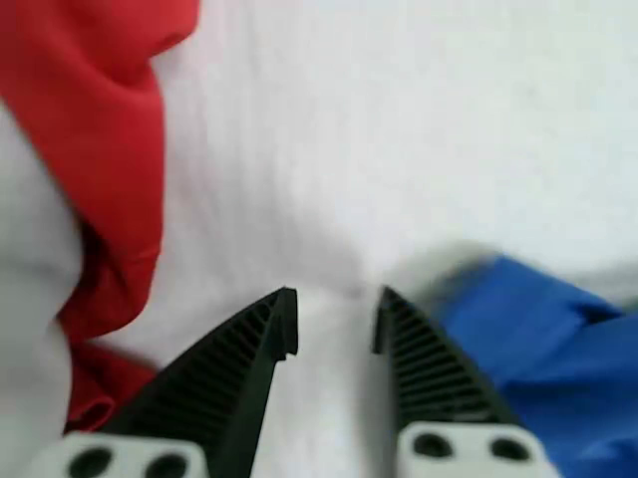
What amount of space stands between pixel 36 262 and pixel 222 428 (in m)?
0.054

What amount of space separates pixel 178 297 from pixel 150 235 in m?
0.031

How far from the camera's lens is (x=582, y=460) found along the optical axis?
0.462 feet

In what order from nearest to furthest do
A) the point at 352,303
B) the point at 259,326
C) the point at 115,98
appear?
the point at 115,98
the point at 259,326
the point at 352,303

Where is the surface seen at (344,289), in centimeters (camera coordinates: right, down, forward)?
(0.8, 1.5, 13.2)

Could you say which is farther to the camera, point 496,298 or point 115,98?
point 496,298

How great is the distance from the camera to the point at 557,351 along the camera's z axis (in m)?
0.130

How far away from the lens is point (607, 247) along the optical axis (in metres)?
0.125

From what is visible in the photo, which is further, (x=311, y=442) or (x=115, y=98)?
(x=311, y=442)

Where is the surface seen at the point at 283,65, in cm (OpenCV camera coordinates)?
(-0.9, -4.4, 11.4)

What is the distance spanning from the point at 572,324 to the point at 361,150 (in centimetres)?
7.8

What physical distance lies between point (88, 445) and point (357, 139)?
8.9 cm

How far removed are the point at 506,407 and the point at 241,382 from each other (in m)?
0.052

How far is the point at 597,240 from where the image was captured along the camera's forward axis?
12.4 centimetres

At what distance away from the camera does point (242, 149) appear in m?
0.121

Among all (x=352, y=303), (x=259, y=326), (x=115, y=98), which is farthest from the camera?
(x=352, y=303)

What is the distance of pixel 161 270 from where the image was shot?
0.435 ft

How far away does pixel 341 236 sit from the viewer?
0.417 feet

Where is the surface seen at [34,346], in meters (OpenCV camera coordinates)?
(-0.060, 0.023, 0.095)

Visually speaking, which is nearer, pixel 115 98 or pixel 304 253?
pixel 115 98

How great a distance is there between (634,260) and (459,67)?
0.073 meters

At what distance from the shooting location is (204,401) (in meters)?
0.088

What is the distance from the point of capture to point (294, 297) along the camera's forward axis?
12.6 centimetres
